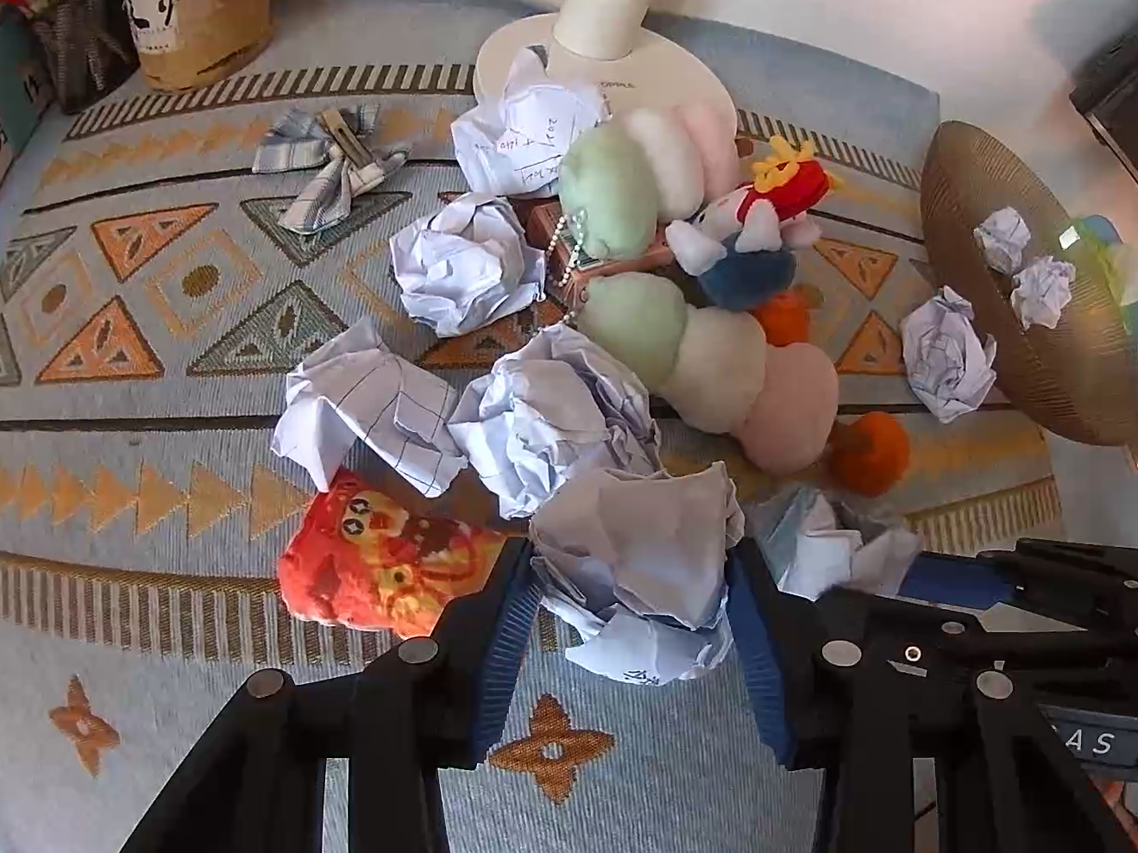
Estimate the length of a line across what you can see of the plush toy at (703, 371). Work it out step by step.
Physical span ≈ 4.5 cm
Edges: (681, 417), (733, 312)
Apparent span = √((733 − 681)² + (417 − 312)²) = 117 px
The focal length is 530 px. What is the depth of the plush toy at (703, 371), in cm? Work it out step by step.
Depth = focal length × physical span ÷ apparent span = 530 × 4.5 ÷ 117 = 20.4 cm
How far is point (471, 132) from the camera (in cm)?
19.2
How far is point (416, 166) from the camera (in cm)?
21.7
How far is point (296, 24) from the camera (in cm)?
22.3
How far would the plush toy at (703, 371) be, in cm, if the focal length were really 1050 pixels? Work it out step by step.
Depth = focal length × physical span ÷ apparent span = 1050 × 4.5 ÷ 117 = 40.4 cm
